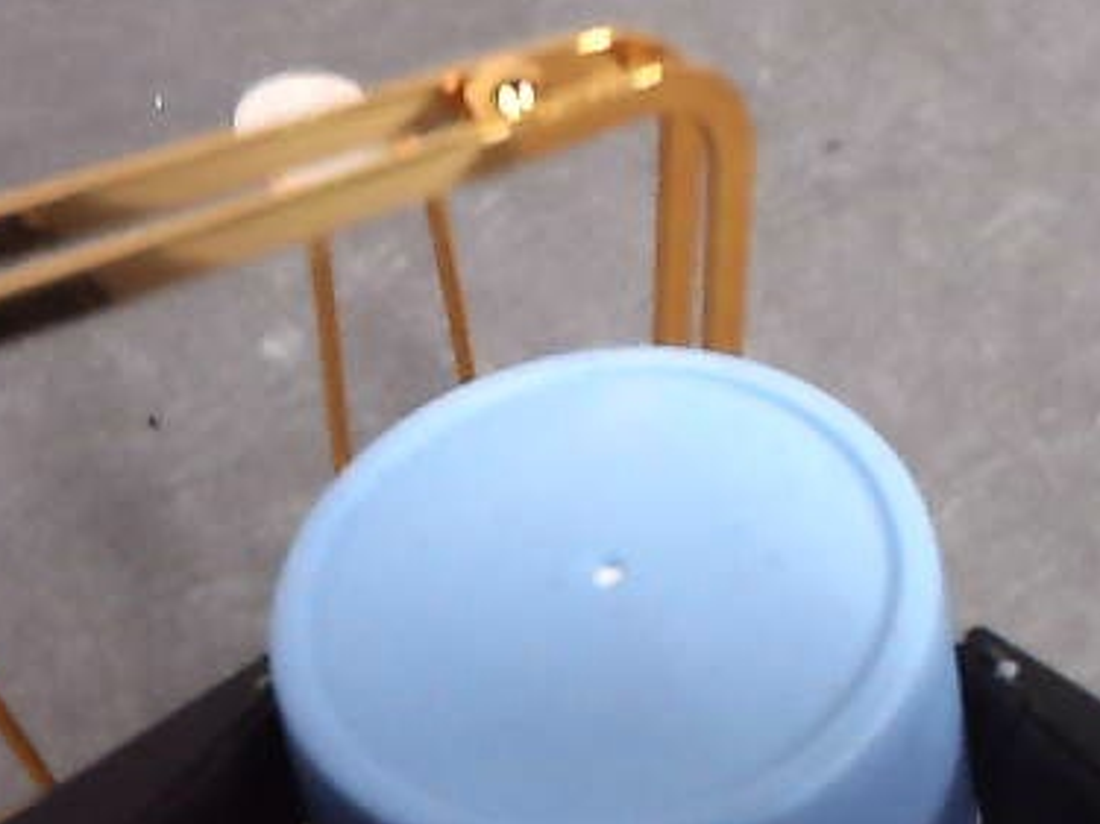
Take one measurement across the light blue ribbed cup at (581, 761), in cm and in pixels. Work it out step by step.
Physical size ≈ 5.0 cm
Endpoints: (307, 800), (957, 708)
Size in the image = √((957 - 307)² + (800 - 708)²) = 656 px
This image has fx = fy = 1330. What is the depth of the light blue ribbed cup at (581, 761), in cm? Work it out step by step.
Depth = focal length · physical size / size in the image = 1330 · 5.0 / 656 = 10.1 cm
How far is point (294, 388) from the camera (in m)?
0.359
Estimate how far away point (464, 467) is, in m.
0.114
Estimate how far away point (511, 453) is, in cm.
11.5
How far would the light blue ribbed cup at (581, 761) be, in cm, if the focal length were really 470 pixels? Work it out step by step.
Depth = focal length · physical size / size in the image = 470 · 5.0 / 656 = 3.6 cm
